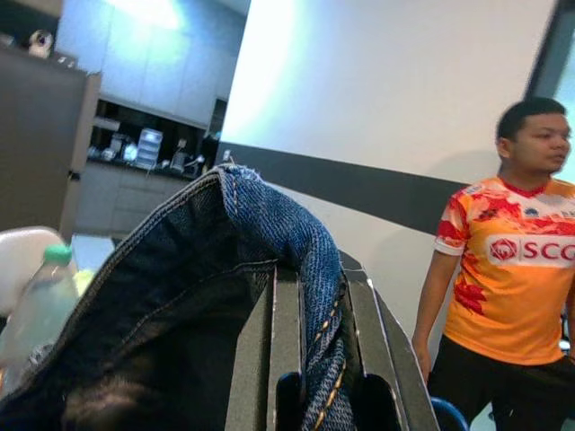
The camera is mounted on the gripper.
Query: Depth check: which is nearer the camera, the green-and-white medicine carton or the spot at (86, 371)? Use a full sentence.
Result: I can't see the green-and-white medicine carton here.
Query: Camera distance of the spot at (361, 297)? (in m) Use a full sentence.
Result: Along the camera's viewing axis, the spot at (361, 297) is 0.079 metres out.
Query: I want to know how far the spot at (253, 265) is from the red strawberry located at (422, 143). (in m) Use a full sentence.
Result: I can't spot any red strawberry.
